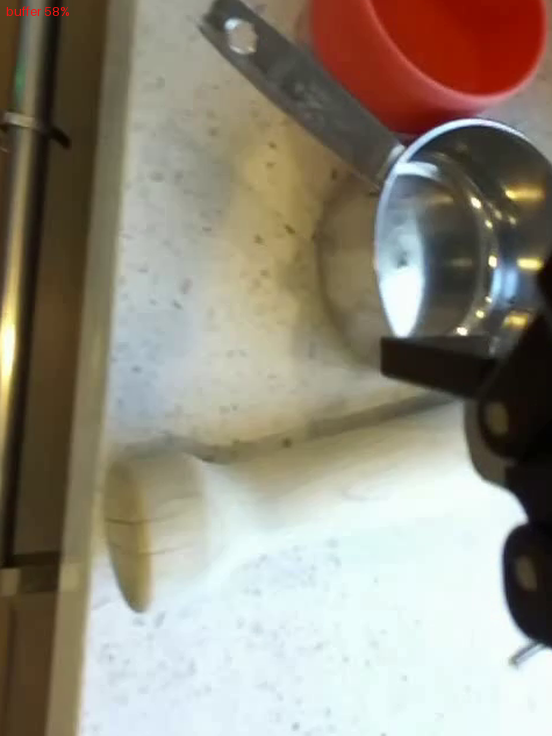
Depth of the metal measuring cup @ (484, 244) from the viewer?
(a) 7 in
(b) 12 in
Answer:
(b)
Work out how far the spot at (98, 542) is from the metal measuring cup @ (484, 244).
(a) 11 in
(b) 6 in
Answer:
(b)
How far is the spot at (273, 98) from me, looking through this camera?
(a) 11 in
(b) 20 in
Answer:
(a)
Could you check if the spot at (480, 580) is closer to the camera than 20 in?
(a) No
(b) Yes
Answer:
(b)
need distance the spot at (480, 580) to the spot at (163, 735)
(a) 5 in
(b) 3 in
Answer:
(a)
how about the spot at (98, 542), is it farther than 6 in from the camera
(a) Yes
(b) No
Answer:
(a)
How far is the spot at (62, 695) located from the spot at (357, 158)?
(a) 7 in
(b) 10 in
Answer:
(a)
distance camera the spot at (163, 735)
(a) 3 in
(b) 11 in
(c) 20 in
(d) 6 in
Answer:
(b)
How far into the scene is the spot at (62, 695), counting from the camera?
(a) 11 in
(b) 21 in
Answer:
(a)
